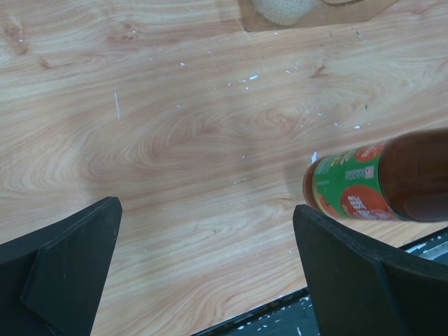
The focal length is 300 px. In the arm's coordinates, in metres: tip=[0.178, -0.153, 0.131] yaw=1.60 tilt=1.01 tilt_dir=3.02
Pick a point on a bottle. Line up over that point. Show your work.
Bottle: pixel (418, 178)
Going straight down, the gripper lands at: (172, 207)
Gap right in the image ≈ 0.109 m
Gap up in the image ≈ 0.018 m
Image right, in the arm's axes = (cos(yaw), sin(yaw)) = (cos(1.60), sin(1.60)) = (-0.029, 1.000)
Image up, in the arm's axes = (-sin(yaw), cos(yaw)) = (-1.000, -0.029)
Move = gap right × image right + gap up × image up = 0.109 × (-0.029, 1.000) + 0.018 × (-1.000, -0.029) = (-0.021, 0.108) m
New position = tip + move = (0.178, -0.153) + (-0.021, 0.108) = (0.157, -0.045) m
Length of the move = √((-0.021)² + 0.108²) = 0.110 m
Lined up to begin with (within 0.02 m)? 0.110 ≥ 0.02, so no
